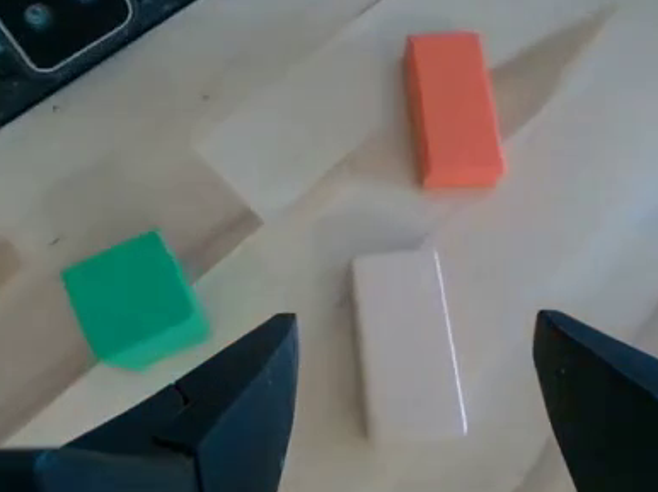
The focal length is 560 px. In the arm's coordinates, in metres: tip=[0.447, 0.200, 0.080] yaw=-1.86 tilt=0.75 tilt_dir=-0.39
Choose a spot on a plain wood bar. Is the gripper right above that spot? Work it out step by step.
Plain wood bar: pixel (409, 341)
Where the gripper would land: (382, 384)
Gap right in the picture ≈ 0.009 m
Gap up in the picture ≈ 0.014 m
Picture right, in the arm's axes = (cos(yaw), sin(yaw)) = (cos(-1.86), sin(-1.86)) = (-0.285, -0.958)
Picture up, in the arm's axes = (-sin(yaw), cos(yaw)) = (0.958, -0.285)
Move = gap right × picture right + gap up × picture up = 0.009 × (-0.285, -0.958) + 0.014 × (0.958, -0.285) = (0.011, -0.013) m
Goal = tip + move = (0.447, 0.200) + (0.011, -0.013) = (0.458, 0.187) m
Distance to move = √(0.011² + (-0.013)²) = 0.017 m
Lined up (within 0.02 m)? 0.017 < 0.02, so yes
